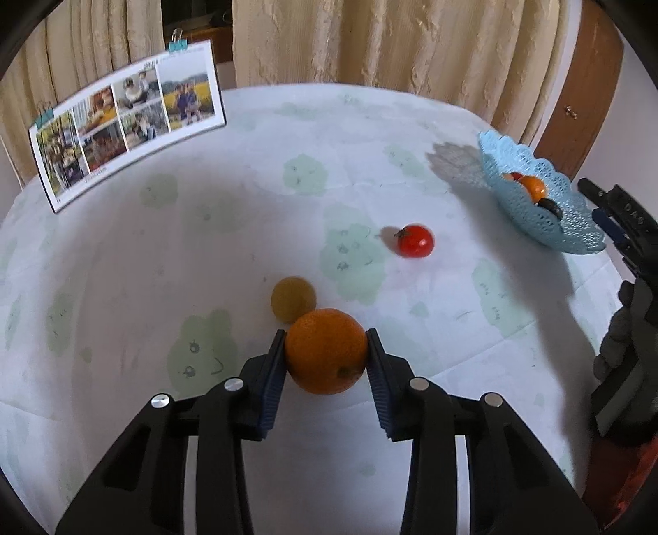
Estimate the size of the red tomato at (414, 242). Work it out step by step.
True span ≈ 2.5 cm
Opposite edges: (414, 224), (414, 258)
Span in the image = 258 - 224 = 34 px
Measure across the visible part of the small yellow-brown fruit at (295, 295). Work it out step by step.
True span ≈ 2.7 cm
Opposite edges: (272, 311), (312, 285)
Span in the image = √((312 - 272)² + (311 - 285)²) = 48 px
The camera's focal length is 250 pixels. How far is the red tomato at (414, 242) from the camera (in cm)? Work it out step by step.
Distance from the camera = focal length × true span / span in the image = 250 × 2.5 / 34 = 18.4 cm
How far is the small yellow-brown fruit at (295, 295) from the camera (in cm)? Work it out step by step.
Distance from the camera = focal length × true span / span in the image = 250 × 2.7 / 48 = 14.1 cm
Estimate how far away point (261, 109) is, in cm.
34.0
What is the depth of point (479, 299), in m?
0.17
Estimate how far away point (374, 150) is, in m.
0.28
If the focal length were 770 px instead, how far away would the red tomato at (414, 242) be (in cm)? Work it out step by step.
Distance from the camera = focal length × true span / span in the image = 770 × 2.5 / 34 = 56.6 cm
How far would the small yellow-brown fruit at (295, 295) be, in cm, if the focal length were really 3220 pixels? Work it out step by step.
Distance from the camera = focal length × true span / span in the image = 3220 × 2.7 / 48 = 181.1 cm
